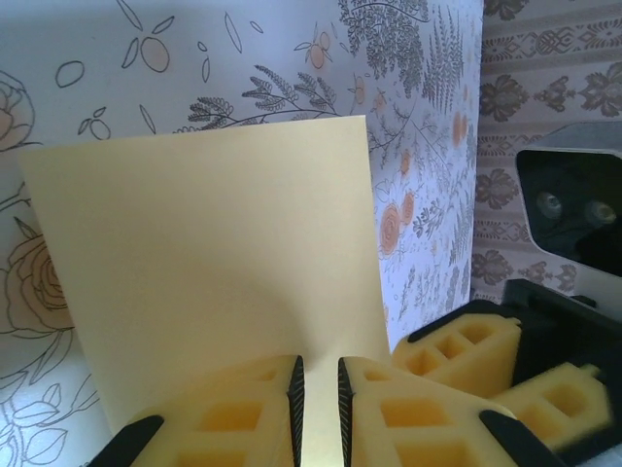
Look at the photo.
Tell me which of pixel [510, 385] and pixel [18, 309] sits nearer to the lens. pixel [18, 309]
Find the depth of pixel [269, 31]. 14.7 centimeters
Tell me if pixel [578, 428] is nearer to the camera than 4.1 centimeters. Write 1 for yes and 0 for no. 0
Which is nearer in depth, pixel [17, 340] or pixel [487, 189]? pixel [17, 340]
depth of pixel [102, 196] 7.2 centimeters
